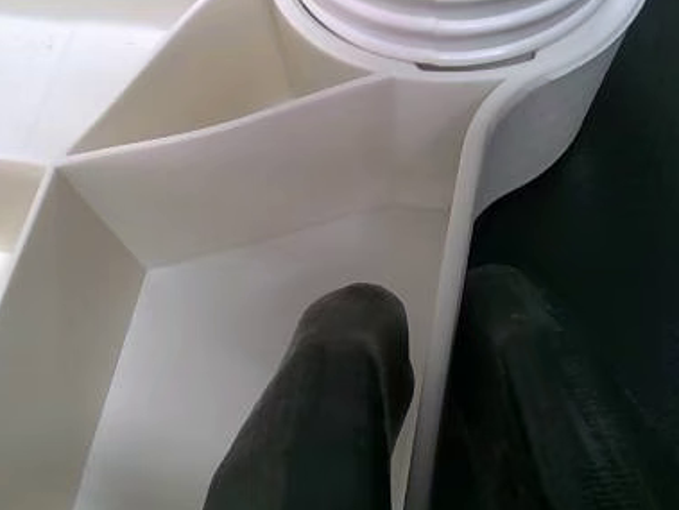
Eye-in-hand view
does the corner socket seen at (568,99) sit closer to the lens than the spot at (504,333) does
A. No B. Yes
A
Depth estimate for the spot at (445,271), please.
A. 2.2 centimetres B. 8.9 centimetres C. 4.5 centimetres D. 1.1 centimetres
B
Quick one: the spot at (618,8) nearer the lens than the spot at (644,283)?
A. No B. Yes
B
